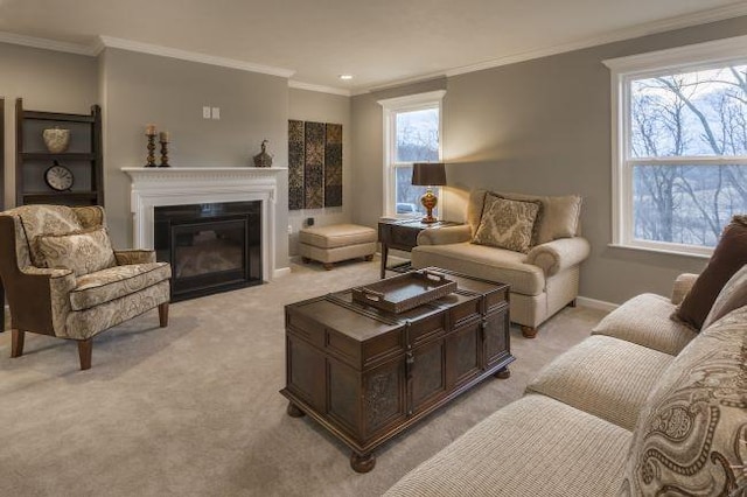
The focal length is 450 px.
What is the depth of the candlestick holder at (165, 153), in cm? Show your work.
Opposite edges: (165, 140), (164, 167)
True size: about 25.6 cm
Size in the image = sqrt((165 - 164)^2 + (167 - 140)^2) = 27 px
Distance from the camera = focal length * true size / size in the image = 450 * 25.6 / 27 = 426.7 cm
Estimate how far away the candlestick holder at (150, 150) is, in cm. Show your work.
Opposite edges: (150, 133), (150, 167)
True size: about 31.0 cm
Size in the image = 167 - 133 = 34 px
Distance from the camera = focal length * true size / size in the image = 450 * 31.0 / 34 = 410.3 cm
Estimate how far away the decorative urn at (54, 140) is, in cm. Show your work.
Opposite edges: (42, 137), (70, 137)
True size: about 24.0 cm
Size in the image = 70 - 42 = 28 px
Distance from the camera = focal length * true size / size in the image = 450 * 24.0 / 28 = 385.7 cm
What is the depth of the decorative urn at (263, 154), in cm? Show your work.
Opposite edges: (264, 139), (264, 168)
True size: about 31.0 cm
Size in the image = 168 - 139 = 29 px
Distance from the camera = focal length * true size / size in the image = 450 * 31.0 / 29 = 481.0 cm
